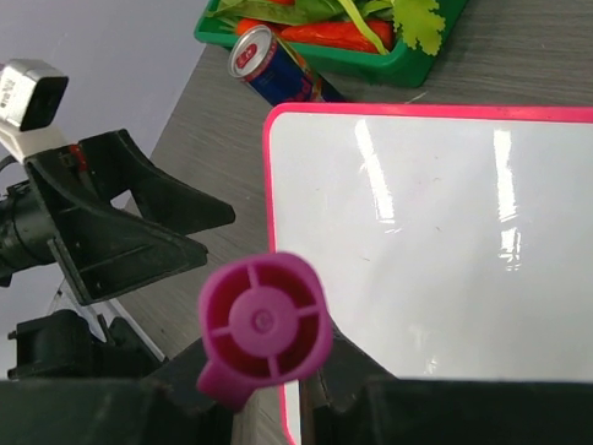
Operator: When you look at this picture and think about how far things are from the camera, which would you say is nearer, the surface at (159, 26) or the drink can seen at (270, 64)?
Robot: drink can seen at (270, 64)
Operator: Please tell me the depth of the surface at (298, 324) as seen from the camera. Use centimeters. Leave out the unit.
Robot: 6.2
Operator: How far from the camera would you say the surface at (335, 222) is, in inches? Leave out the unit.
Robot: 11.5
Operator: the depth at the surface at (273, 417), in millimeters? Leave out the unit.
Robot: 440
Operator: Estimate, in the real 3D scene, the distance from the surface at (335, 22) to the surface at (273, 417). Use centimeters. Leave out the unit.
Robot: 39.3
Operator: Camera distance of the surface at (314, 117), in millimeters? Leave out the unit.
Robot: 281
